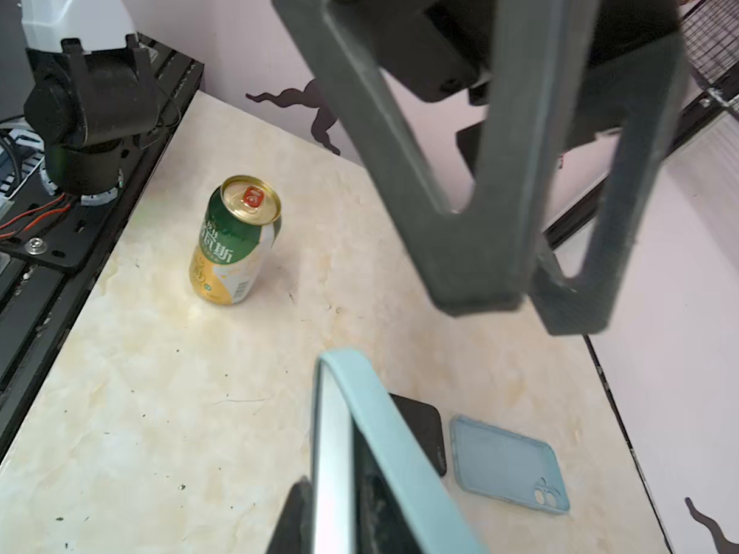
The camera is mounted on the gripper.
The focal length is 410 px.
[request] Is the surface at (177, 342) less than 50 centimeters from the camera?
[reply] yes
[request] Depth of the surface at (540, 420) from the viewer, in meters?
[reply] 0.553 meters
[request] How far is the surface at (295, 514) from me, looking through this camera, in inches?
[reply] 3.2 inches
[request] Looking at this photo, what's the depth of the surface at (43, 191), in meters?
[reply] 0.360 meters
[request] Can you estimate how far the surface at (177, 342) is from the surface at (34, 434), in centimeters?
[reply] 11.6 centimeters
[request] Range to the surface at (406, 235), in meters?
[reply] 0.075 meters
